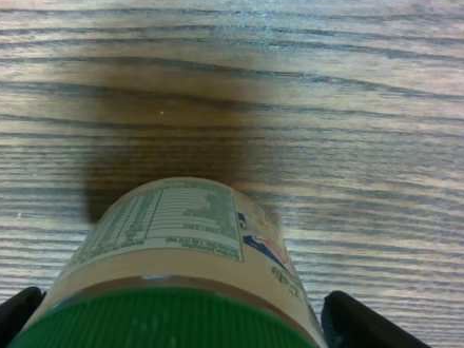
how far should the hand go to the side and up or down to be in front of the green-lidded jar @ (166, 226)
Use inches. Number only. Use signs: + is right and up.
-0.2, +1.1
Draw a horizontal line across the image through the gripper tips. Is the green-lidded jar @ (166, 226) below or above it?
above
